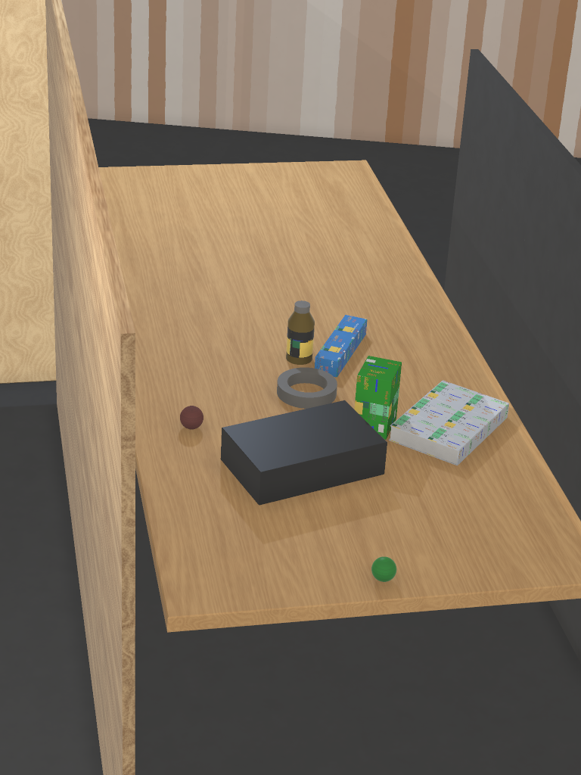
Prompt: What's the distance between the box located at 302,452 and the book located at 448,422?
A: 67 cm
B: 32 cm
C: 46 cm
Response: B

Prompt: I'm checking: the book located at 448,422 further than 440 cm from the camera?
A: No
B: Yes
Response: A

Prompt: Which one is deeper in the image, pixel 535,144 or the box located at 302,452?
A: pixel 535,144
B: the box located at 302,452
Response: A

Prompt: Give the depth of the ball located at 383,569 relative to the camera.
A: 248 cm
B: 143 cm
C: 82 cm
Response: A

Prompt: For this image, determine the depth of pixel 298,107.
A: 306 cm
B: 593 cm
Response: B

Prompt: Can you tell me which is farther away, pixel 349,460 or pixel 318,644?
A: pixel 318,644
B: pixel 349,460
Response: A

